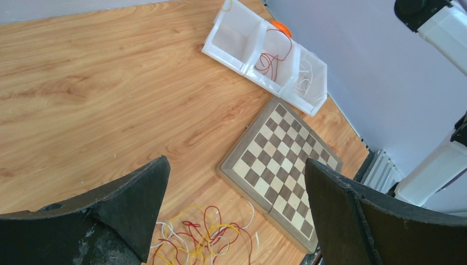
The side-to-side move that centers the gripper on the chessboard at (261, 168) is 5.5 centimetres to the right.
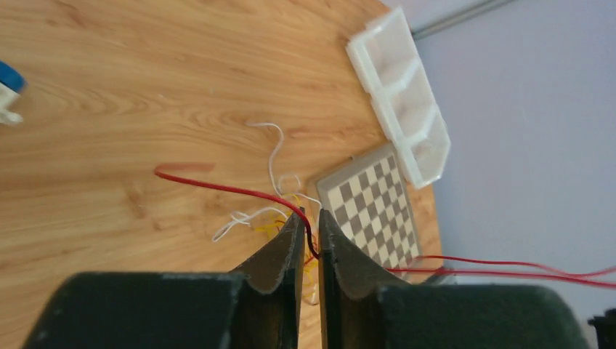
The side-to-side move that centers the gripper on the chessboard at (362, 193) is 8.9 centimetres to the right.
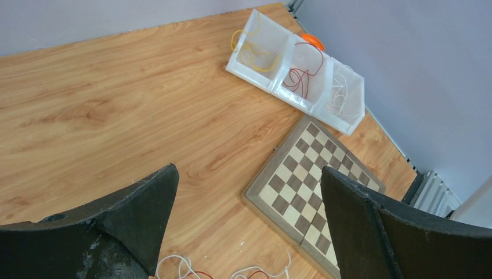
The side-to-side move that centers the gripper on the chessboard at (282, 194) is 6.5 centimetres to the right.
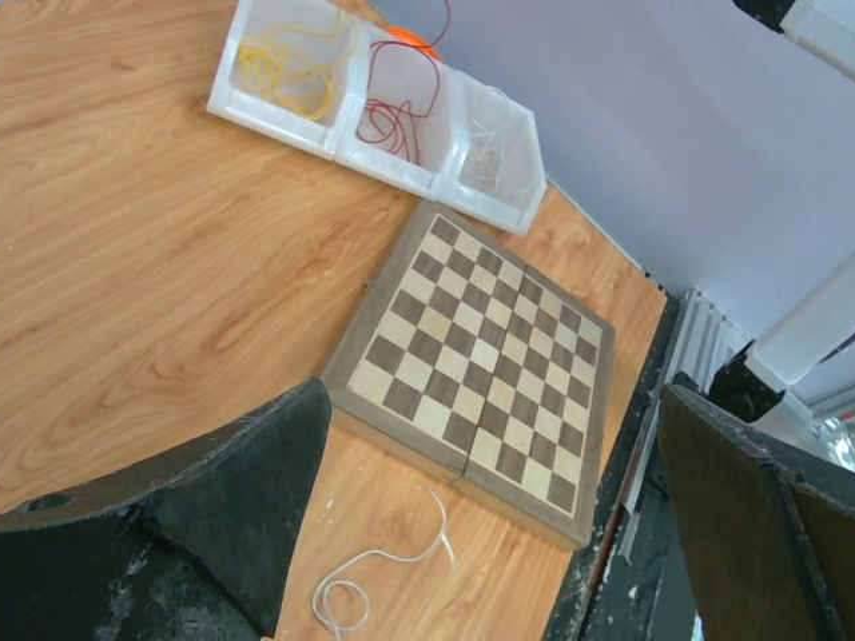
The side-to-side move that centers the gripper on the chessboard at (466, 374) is 2.6 centimetres to the left.
